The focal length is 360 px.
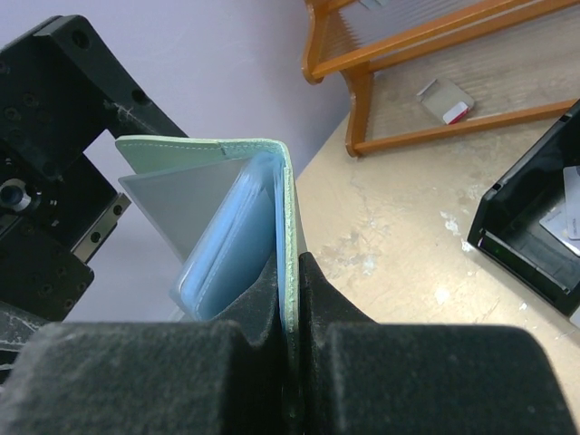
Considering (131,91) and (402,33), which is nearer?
(131,91)

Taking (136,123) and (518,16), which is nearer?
(136,123)

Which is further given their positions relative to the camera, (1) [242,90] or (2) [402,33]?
(1) [242,90]

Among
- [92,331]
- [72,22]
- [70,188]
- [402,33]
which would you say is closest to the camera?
[92,331]

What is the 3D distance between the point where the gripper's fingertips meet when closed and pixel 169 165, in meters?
0.069

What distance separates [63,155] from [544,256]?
438mm

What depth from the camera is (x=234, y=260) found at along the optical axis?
112 mm

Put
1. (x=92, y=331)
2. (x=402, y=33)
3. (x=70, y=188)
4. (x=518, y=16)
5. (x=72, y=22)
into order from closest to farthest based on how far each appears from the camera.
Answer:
1. (x=92, y=331)
2. (x=72, y=22)
3. (x=70, y=188)
4. (x=402, y=33)
5. (x=518, y=16)

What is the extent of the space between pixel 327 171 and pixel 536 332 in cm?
38.3

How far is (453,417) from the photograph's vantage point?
2.9cm

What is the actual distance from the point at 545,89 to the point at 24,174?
545mm

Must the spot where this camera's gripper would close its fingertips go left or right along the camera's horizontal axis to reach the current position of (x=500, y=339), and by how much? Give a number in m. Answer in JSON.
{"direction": "right", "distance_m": 0.021}

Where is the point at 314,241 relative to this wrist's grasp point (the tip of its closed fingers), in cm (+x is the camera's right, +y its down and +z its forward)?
(3.2, 1.6, 43.2)

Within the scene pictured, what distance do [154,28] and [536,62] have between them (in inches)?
19.99

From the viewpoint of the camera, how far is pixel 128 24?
1.465 feet

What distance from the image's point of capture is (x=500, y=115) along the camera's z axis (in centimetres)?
44.1

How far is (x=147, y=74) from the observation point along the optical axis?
486 millimetres

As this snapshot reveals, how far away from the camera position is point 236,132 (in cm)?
59.7

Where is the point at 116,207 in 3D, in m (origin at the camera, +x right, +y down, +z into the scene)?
(-0.104, -0.009, 0.205)

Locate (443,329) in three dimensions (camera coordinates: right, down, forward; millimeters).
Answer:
(14, 10, 34)

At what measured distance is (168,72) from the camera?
0.499m

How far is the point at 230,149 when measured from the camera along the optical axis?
5.57 inches

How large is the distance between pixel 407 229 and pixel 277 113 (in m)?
0.300

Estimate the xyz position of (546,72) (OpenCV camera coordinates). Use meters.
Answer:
(0.323, -0.192, 0.453)

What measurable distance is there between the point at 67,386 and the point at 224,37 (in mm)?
566

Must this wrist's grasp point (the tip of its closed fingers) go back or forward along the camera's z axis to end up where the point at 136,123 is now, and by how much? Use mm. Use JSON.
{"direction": "forward", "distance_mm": 20}

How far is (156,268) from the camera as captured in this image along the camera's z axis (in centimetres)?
65.9
